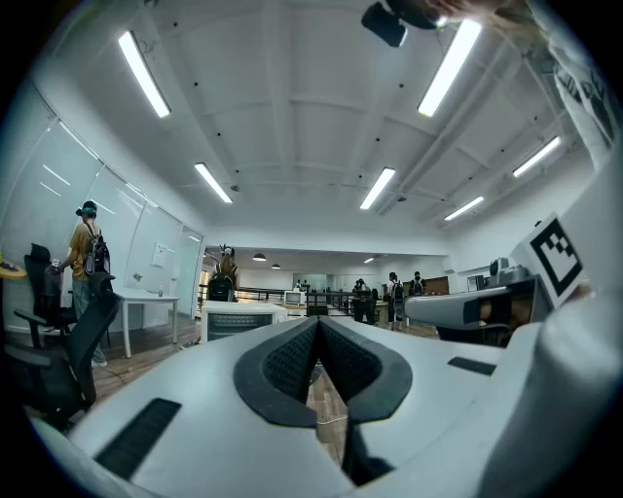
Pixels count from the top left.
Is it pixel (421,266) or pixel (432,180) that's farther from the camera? pixel (421,266)
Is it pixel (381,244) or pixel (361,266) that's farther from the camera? pixel (361,266)
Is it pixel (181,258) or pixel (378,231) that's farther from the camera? pixel (378,231)
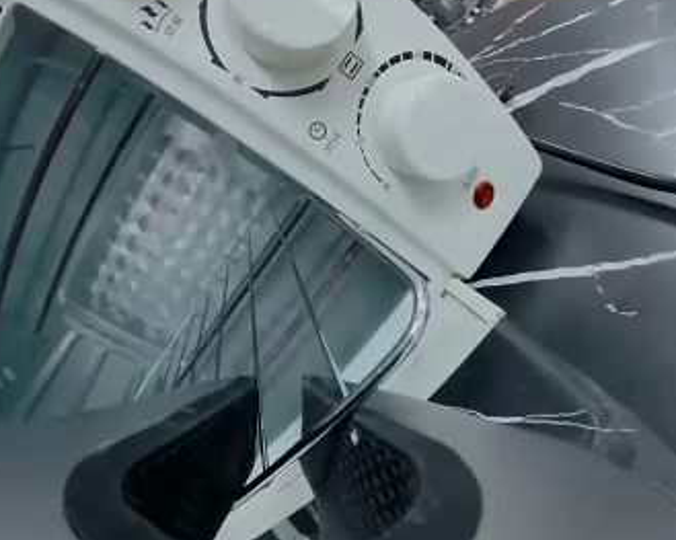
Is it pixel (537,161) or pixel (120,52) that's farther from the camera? pixel (537,161)
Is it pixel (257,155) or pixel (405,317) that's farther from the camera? pixel (405,317)
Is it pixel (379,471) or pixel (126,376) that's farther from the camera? pixel (126,376)
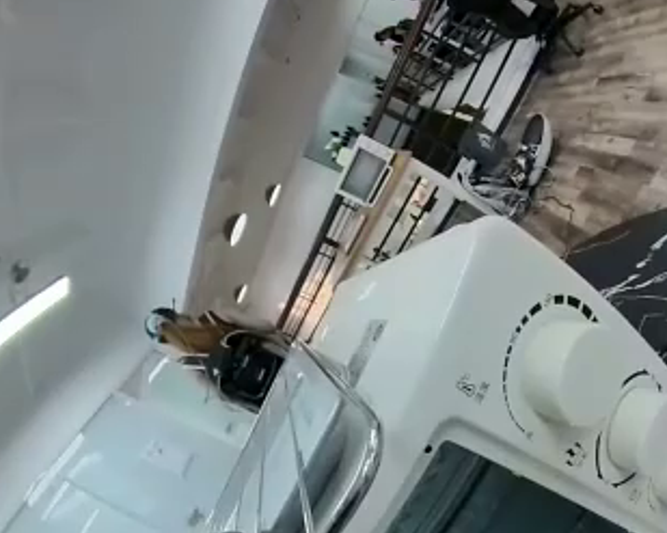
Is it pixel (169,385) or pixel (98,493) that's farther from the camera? pixel (169,385)
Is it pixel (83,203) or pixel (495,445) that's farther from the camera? pixel (83,203)
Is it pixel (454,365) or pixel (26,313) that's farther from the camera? pixel (26,313)
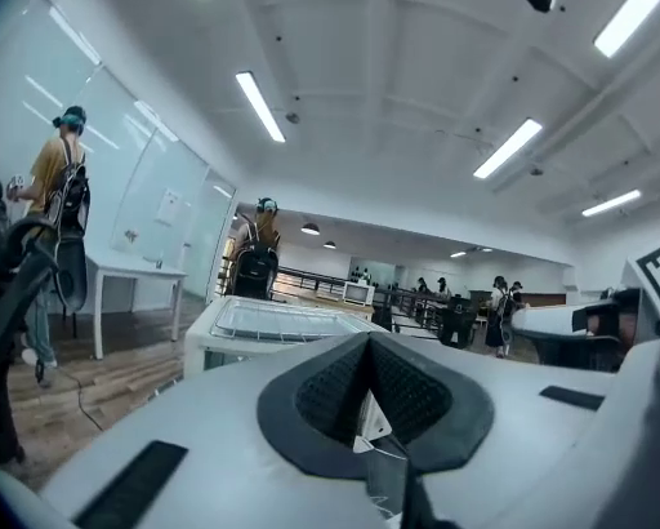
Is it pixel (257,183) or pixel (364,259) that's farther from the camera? pixel (364,259)
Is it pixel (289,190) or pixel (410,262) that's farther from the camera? pixel (410,262)
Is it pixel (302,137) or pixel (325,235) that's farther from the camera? pixel (325,235)
